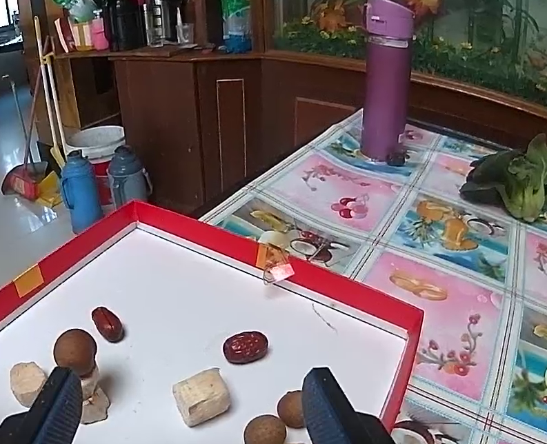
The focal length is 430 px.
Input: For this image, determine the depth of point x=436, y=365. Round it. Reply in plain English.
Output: Along the camera's viewing axis, point x=436, y=365 is 11in out.
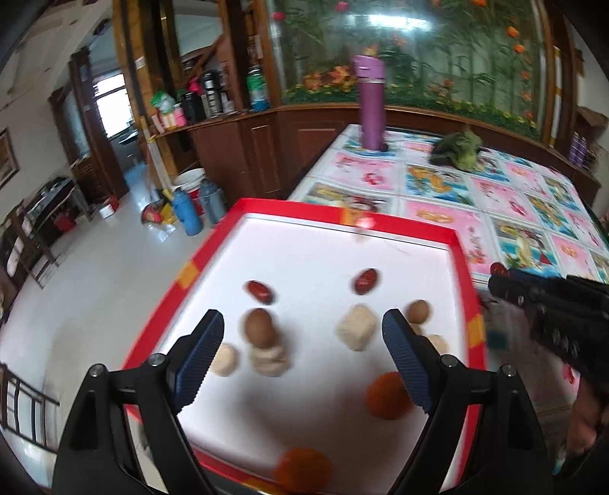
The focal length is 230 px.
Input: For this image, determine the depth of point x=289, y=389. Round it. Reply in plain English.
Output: Along the camera's viewing axis, point x=289, y=389 is 6in out.
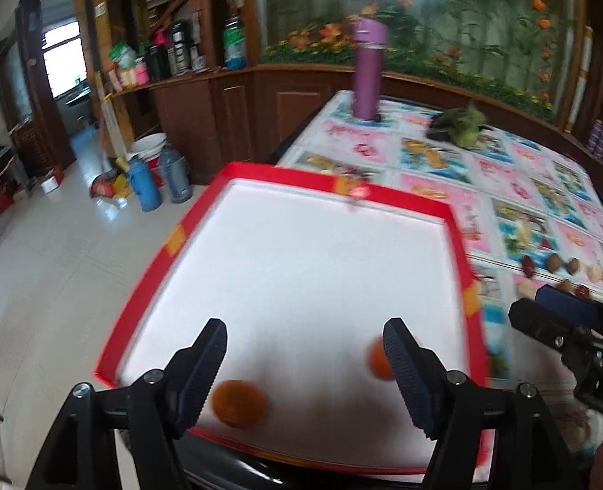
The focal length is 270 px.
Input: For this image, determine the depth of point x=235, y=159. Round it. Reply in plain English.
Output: Along the camera's viewing axis, point x=235, y=159 is 61in out.
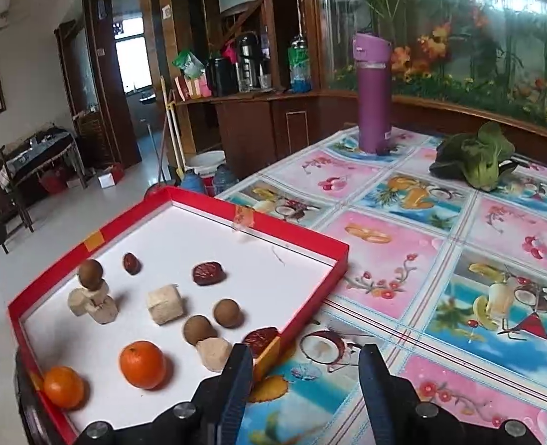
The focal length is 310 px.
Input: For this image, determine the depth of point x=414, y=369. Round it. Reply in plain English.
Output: Along the camera's viewing axis, point x=414, y=369 is 7in out.
